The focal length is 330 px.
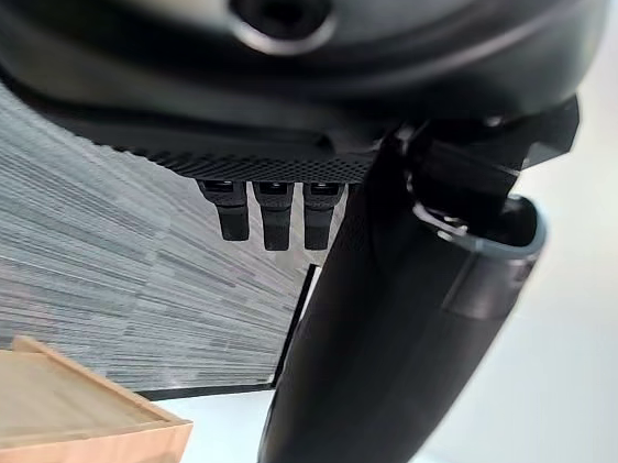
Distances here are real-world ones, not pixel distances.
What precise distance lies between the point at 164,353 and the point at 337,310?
0.966m

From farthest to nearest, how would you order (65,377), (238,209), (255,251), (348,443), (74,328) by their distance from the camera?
(255,251)
(74,328)
(65,377)
(238,209)
(348,443)

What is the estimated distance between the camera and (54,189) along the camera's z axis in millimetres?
604

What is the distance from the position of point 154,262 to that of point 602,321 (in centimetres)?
118.5

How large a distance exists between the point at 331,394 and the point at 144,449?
432 millimetres

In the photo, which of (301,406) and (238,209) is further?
(238,209)

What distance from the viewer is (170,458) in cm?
41.4

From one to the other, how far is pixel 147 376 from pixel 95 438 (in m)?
0.583

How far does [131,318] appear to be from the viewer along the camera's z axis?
78.2 cm

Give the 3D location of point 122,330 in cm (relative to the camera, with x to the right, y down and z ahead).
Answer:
(-43.4, 23.1, 76.9)

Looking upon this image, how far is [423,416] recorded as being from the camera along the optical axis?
61mm

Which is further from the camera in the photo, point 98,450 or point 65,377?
point 65,377

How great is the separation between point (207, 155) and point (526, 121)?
0.204ft

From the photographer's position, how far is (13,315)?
57.6cm

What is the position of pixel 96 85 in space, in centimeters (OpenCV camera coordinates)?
(-3.1, -2.2, 5.0)

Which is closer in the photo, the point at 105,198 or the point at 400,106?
the point at 400,106

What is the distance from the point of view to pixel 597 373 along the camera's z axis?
859 millimetres

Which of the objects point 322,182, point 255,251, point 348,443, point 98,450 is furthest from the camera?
point 255,251

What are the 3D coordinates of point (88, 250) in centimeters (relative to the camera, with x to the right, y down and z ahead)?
(-44.5, 3.8, 67.4)

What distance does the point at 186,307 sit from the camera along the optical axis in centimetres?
92.8

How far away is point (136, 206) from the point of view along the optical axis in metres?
0.751

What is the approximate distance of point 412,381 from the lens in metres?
0.058

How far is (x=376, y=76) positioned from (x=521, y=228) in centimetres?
3.5
